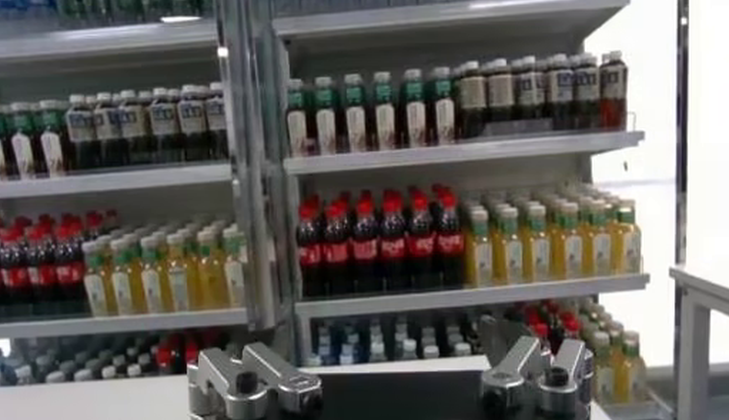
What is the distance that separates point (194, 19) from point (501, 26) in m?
0.784

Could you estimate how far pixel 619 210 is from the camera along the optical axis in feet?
3.748

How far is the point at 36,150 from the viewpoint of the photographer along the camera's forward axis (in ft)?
3.976

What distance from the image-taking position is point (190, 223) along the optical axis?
1310 millimetres

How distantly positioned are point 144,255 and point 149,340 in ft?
1.152

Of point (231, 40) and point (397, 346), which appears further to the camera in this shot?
point (397, 346)

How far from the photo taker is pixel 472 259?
1.155m

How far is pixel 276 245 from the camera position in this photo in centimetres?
111.7

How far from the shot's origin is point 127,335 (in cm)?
142.7

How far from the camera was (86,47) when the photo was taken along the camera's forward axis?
3.791 ft

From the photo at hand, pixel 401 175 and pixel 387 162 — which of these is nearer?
pixel 387 162

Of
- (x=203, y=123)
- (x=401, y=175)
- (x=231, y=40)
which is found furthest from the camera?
(x=401, y=175)

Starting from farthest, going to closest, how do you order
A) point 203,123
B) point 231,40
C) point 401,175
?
point 401,175 > point 203,123 > point 231,40

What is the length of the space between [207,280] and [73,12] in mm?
752

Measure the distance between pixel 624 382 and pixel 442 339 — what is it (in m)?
0.457

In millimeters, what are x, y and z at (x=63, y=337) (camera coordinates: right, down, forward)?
(-893, 379, 1399)

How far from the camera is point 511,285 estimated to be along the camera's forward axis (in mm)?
1141

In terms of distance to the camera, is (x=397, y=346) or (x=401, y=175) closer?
(x=397, y=346)

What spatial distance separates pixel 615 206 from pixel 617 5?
484mm

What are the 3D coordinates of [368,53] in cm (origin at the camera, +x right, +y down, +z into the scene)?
(1.3, -45.7, 140.7)

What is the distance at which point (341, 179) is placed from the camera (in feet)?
4.777

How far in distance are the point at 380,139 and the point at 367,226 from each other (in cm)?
21.6

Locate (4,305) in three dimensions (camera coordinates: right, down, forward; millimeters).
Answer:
(-926, 245, 1219)
